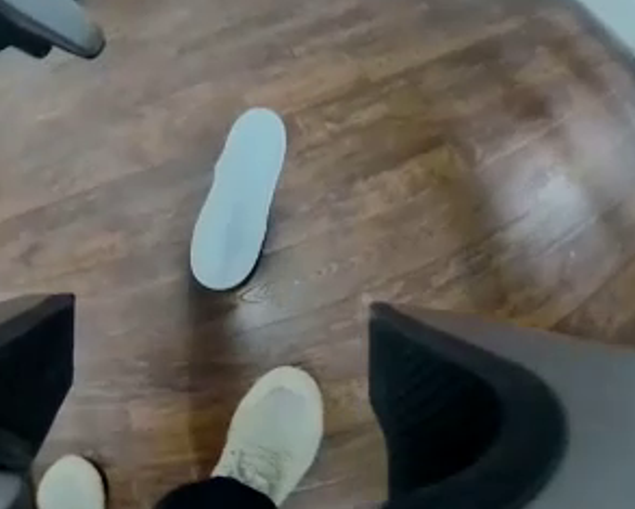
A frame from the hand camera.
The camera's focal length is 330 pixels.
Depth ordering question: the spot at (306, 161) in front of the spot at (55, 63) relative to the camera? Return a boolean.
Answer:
True
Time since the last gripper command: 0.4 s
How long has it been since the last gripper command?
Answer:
It has been 0.4 seconds.
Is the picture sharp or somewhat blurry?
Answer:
Somewhat blurry
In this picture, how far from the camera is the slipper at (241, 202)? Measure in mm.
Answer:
About 537 millimetres
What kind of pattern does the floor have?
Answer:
Brown wood grain
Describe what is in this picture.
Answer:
A pale, sole-shaped item lies on a wooden floor, with a person's light-coloured shoes and dark gripper parts near the bottom of the view.
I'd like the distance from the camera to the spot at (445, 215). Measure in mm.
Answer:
About 544 millimetres
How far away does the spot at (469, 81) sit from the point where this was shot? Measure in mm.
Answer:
About 606 millimetres
